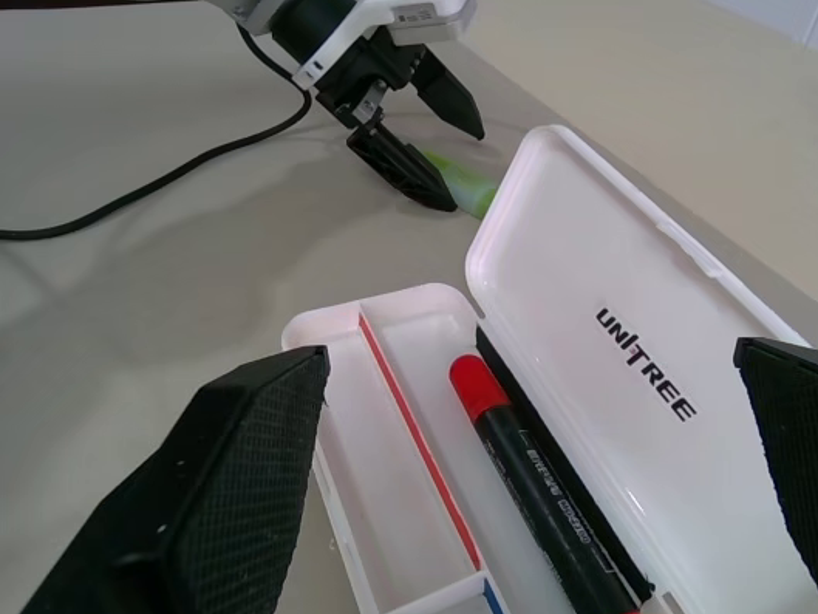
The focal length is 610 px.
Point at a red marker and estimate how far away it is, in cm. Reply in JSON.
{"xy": [589, 579], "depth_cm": 19.9}
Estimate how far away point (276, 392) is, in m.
0.08
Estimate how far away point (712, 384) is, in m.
0.19
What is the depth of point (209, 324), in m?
0.28
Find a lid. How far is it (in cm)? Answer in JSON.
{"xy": [616, 319], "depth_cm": 22.4}
